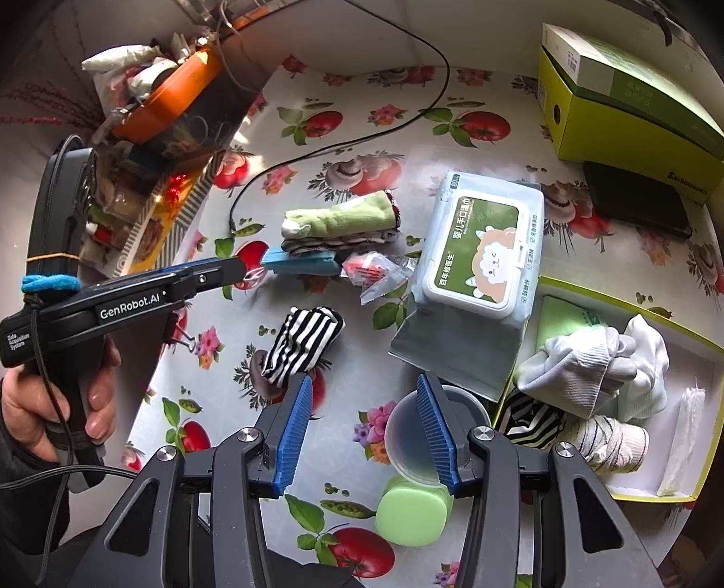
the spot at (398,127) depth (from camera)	33.9 cm.
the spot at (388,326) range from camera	25.9 cm.
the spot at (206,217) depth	38.8 cm.
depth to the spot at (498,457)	6.3 cm.
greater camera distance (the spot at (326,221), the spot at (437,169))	The spot at (437,169).
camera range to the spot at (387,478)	21.3 cm.
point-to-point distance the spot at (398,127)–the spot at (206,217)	31.6 cm.
